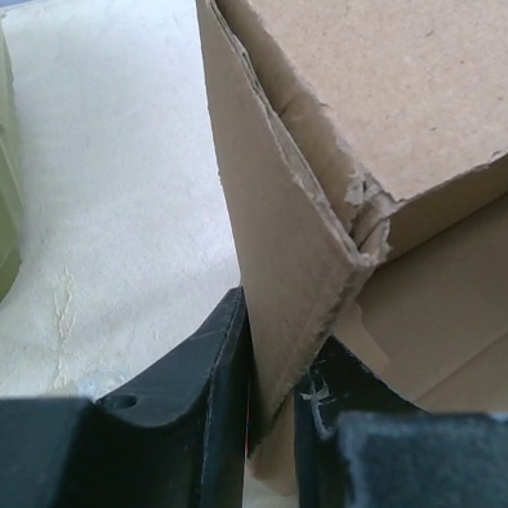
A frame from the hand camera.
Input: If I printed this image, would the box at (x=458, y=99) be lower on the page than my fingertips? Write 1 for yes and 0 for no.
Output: 0
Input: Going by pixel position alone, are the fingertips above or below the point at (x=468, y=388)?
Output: above
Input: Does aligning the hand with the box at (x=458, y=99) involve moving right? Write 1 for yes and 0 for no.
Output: 1
